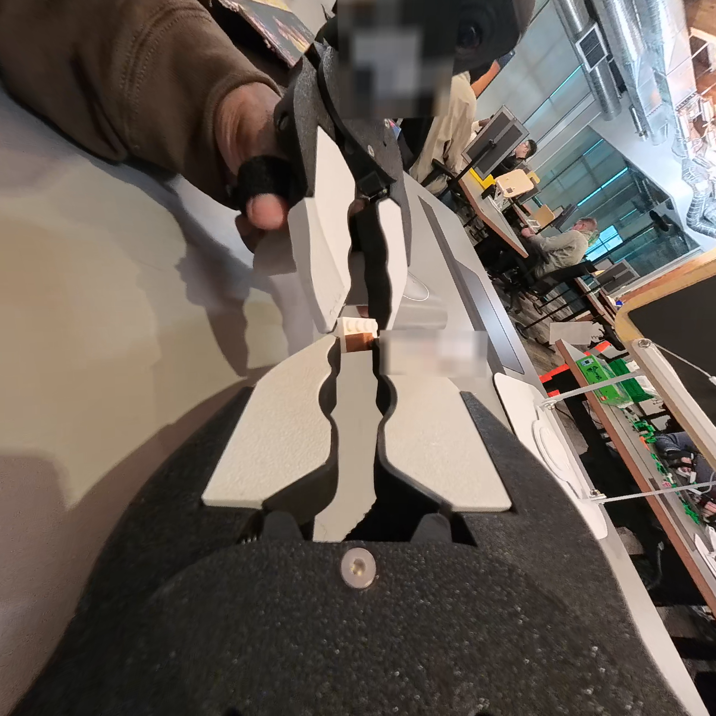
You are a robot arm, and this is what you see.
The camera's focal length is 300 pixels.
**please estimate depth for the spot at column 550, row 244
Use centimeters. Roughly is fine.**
346 centimeters.

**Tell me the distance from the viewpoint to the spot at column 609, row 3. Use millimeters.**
3860 millimeters.

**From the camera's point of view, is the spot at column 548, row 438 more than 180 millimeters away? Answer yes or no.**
Yes.

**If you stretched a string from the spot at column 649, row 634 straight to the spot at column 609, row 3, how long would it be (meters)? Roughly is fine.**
6.67 meters.

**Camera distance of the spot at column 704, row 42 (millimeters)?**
3759 millimeters.

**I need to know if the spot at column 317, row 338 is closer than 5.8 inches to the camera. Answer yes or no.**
No.

